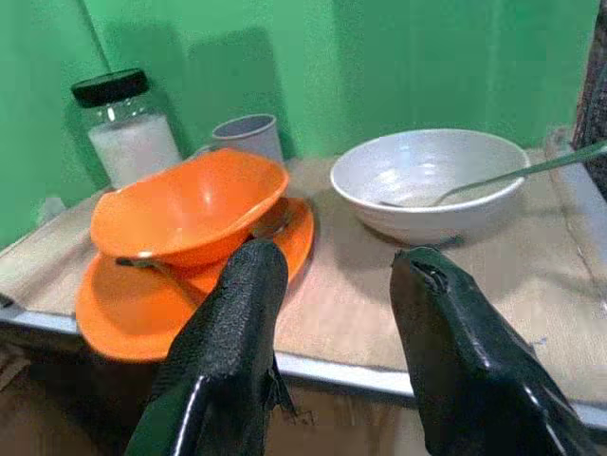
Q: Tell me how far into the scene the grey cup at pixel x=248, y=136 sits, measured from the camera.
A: 43.0 centimetres
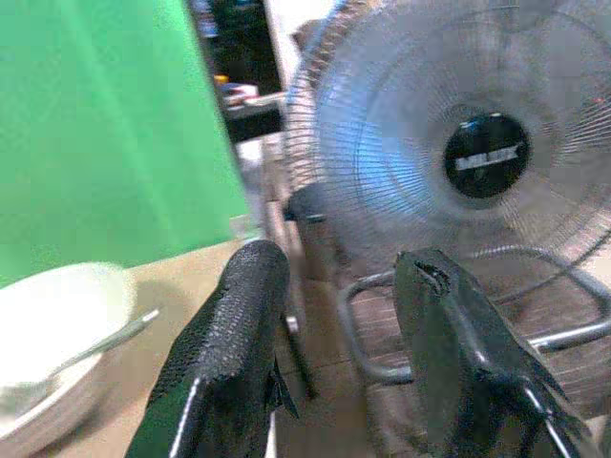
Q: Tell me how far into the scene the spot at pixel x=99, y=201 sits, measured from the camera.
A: 35.9 centimetres
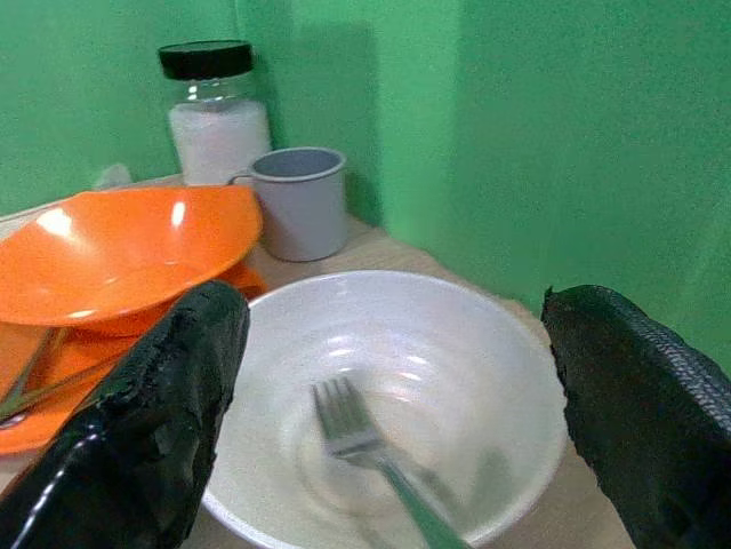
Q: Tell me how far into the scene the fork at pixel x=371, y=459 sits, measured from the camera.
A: 21.9 centimetres
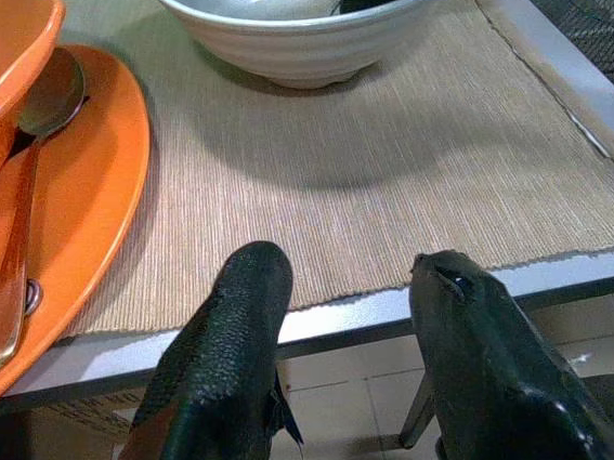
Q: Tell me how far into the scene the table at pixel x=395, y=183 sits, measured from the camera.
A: 19.1 centimetres
